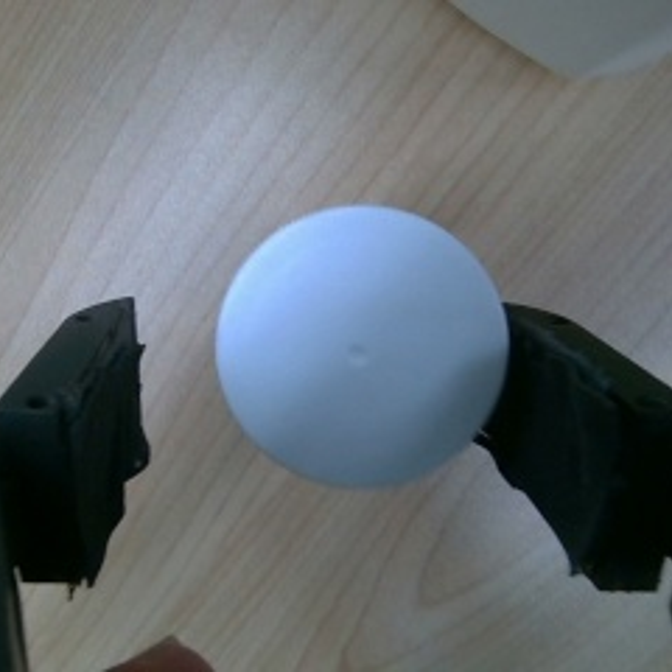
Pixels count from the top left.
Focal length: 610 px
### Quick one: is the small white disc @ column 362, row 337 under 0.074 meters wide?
Yep.

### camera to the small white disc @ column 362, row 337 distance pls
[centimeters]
8.4

